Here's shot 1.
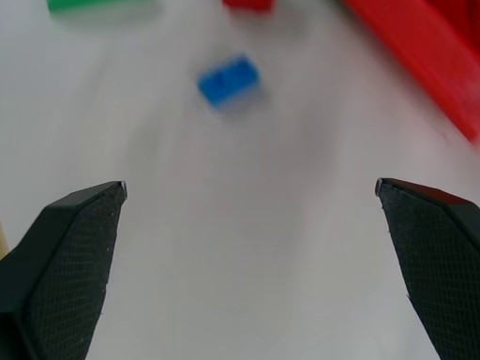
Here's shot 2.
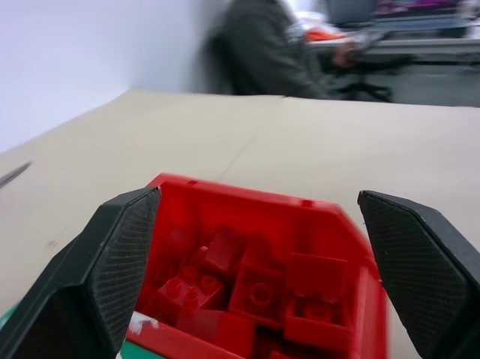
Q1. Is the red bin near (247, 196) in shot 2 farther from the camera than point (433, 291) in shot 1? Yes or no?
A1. yes

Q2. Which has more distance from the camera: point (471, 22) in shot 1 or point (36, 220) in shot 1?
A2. point (471, 22) in shot 1

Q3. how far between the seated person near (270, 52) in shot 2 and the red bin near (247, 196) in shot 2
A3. roughly 78.0 cm

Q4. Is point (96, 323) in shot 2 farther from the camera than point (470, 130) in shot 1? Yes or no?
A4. no

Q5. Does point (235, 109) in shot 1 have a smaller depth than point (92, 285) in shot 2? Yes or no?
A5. no

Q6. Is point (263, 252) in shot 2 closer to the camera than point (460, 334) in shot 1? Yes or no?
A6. no

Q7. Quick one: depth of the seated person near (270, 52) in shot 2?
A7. roughly 90.0 cm

